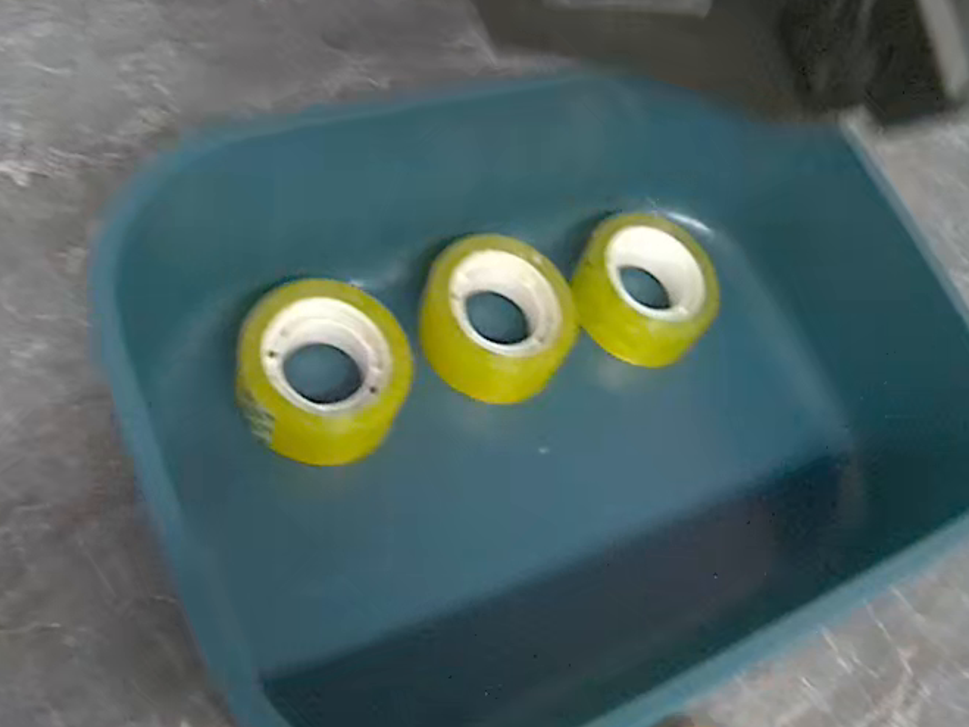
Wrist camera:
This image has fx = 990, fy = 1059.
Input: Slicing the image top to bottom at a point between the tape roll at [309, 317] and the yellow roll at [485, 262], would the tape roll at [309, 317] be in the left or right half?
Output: left
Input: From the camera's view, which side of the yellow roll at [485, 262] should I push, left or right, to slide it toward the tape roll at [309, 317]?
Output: right
